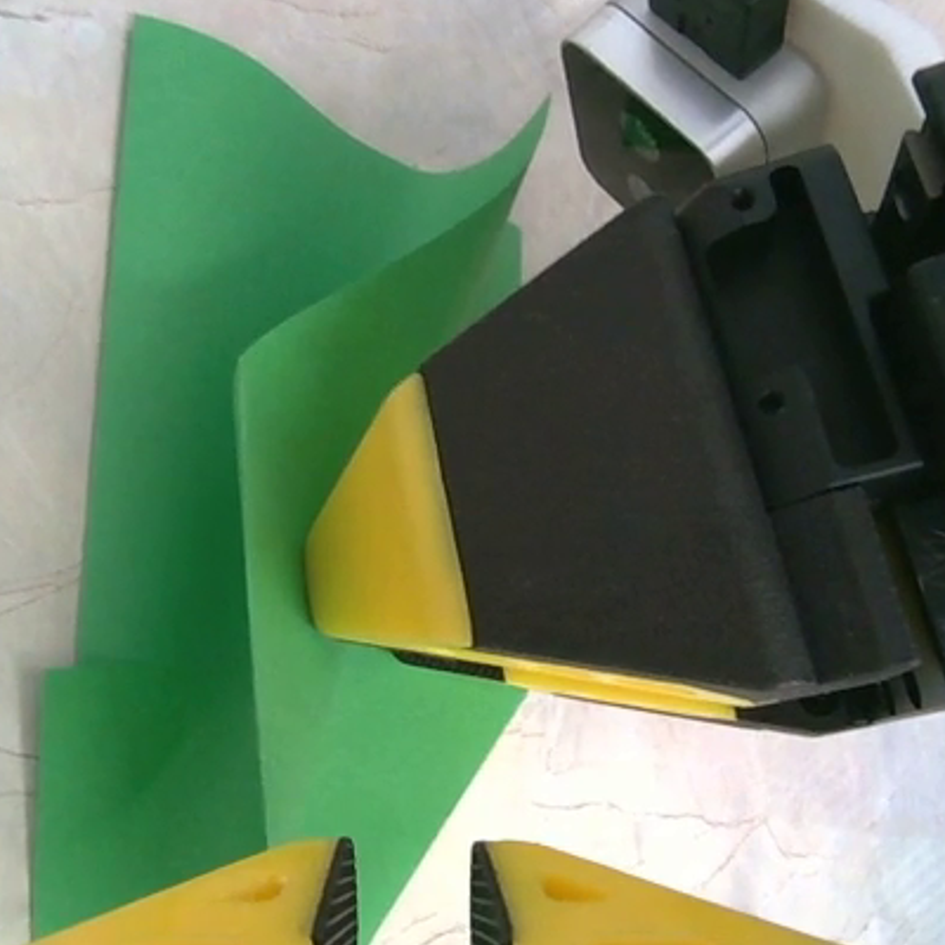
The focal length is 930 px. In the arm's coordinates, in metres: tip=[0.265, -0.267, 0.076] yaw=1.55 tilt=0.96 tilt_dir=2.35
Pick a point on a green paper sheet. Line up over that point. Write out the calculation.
Green paper sheet: at (206, 740)
Going straight down, the gripper lands at: (124, 833)
Error right in the image ≈ 0.013 m
Error up in the image ≈ 0.012 m
Image right, in the arm's axes = (cos(yaw), sin(yaw)) = (cos(1.55), sin(1.55)) = (0.021, 1.000)
Image up, in the arm's axes = (-sin(yaw), cos(yaw)) = (-1.000, 0.021)
Move = error right × image right + error up × image up = 0.013 × (0.021, 1.000) + 0.012 × (-1.000, 0.021) = (-0.012, 0.013) m
Target = tip + move = (0.265, -0.267) + (-0.012, 0.013) = (0.253, -0.254) m
Distance to move = √((-0.012)² + 0.013²) = 0.018 m
Lined up to begin with (within 0.02 m)? 0.018 < 0.02, so yes
